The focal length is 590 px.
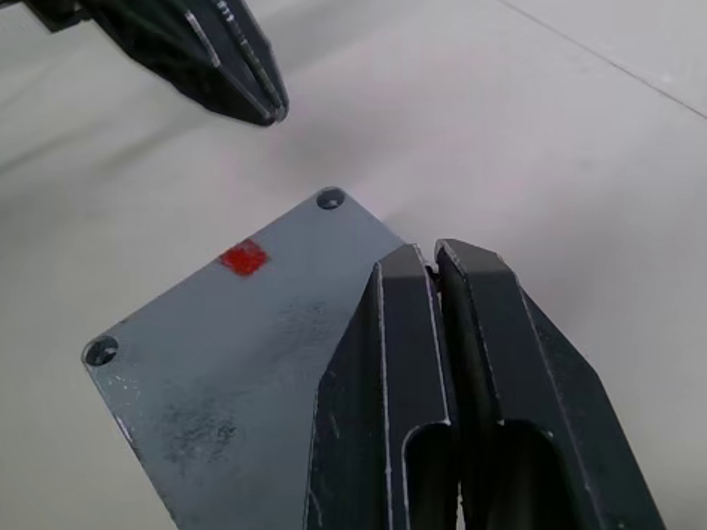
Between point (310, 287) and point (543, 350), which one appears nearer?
point (543, 350)

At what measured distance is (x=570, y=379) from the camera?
0.066 meters

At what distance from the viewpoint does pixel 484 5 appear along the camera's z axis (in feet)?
1.099

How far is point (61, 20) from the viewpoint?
152 millimetres

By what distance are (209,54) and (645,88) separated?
0.226m

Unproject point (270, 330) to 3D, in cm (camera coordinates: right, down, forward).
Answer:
(-1.7, 1.3, 12.2)

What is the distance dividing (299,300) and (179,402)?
30 mm

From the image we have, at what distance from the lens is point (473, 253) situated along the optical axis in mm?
91

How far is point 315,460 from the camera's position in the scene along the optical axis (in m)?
0.062

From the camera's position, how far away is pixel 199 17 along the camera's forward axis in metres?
0.143

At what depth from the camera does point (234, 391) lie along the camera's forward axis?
4.59 inches

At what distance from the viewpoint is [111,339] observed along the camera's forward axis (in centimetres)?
12.5

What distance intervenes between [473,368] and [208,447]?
2.49 inches

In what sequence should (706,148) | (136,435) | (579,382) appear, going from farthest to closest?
(706,148)
(136,435)
(579,382)

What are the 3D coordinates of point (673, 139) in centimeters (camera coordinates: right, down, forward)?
(14.2, -5.6, 25.4)

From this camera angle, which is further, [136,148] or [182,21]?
[136,148]

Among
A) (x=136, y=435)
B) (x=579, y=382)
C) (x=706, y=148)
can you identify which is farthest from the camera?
(x=706, y=148)

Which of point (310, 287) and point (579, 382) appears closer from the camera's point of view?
point (579, 382)

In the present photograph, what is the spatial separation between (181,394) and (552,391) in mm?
78

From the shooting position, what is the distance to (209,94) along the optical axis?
5.82 inches

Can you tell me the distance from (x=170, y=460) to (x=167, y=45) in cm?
9.4

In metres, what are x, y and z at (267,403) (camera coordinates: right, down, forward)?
(-0.016, 0.027, 0.115)
